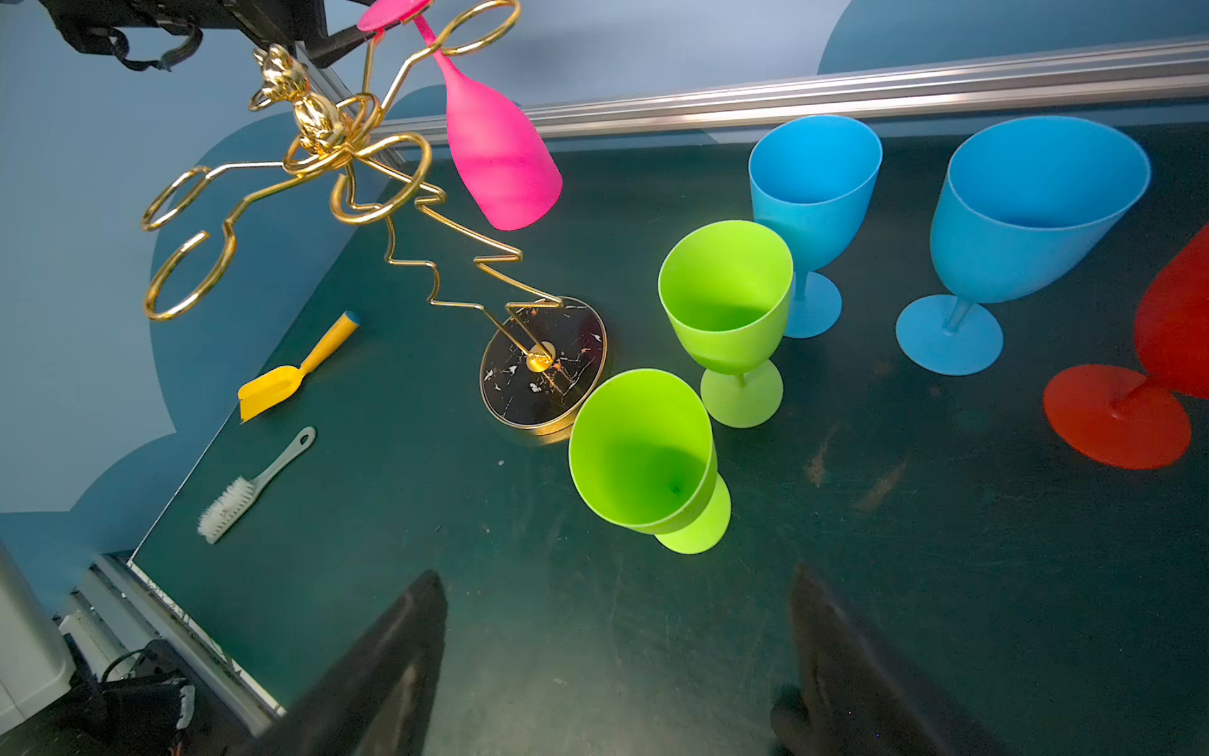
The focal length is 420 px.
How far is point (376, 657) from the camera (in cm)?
6.9
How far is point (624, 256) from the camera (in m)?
0.536
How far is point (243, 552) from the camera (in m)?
0.514
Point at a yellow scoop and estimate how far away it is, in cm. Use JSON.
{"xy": [274, 387], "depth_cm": 61.2}
